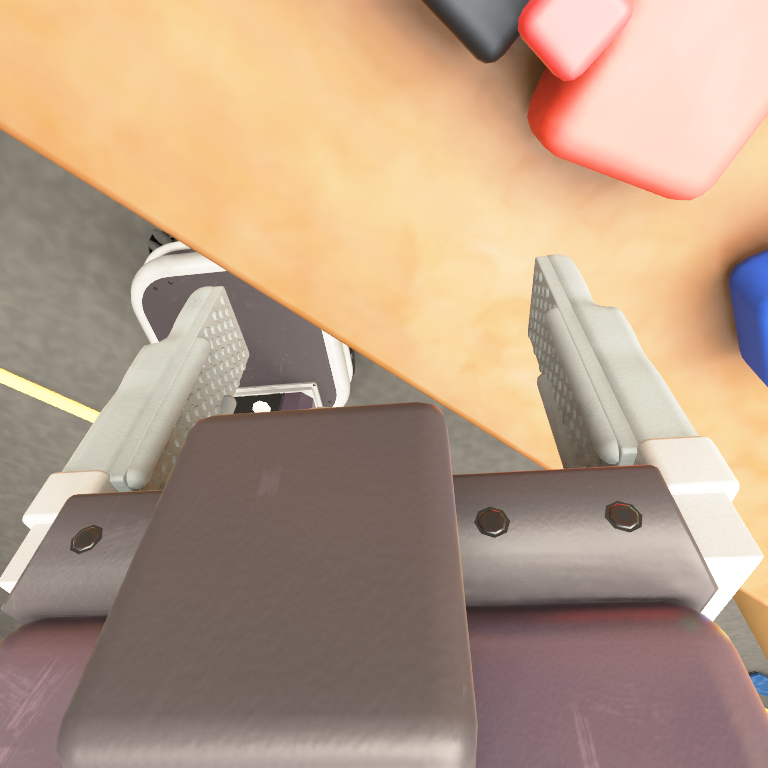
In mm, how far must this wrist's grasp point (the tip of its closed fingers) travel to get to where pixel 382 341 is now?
190

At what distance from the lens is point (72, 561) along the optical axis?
71 mm

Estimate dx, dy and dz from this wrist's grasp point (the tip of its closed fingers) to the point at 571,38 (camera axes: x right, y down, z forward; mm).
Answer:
(66, -94, 10)

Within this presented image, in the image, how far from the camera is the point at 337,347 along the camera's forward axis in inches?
40.32

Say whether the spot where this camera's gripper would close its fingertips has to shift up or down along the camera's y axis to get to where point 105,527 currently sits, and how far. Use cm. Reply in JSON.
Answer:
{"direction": "down", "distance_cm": 4.6}

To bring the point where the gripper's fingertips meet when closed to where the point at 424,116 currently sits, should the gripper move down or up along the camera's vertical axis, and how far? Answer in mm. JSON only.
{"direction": "up", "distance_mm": 115}

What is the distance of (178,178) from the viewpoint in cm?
27.4

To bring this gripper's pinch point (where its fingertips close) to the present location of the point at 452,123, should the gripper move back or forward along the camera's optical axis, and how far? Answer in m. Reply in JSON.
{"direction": "forward", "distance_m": 0.097}

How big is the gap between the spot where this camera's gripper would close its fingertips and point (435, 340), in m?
0.192

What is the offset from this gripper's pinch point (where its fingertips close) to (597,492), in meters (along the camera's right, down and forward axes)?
(0.032, 0.040, -0.087)

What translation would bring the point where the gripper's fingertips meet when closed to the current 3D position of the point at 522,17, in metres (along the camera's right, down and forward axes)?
(0.049, -0.103, 0.012)

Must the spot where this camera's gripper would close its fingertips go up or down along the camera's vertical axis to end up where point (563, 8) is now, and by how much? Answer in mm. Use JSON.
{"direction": "up", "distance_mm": 101}

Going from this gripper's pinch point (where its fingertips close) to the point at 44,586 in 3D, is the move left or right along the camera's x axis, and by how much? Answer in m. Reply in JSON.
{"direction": "left", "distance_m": 0.047}

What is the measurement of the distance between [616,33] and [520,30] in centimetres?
3.2

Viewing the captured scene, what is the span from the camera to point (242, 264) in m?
0.308

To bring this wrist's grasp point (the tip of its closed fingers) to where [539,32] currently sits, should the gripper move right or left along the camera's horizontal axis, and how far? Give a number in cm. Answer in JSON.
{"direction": "right", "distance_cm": 5.4}

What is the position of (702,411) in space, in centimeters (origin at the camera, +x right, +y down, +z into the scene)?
(25.5, 2.2, 38.7)

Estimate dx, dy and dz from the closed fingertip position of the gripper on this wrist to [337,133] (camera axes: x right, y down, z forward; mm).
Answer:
(-23, -109, 101)

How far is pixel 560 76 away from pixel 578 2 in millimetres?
22

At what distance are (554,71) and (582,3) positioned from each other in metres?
0.021
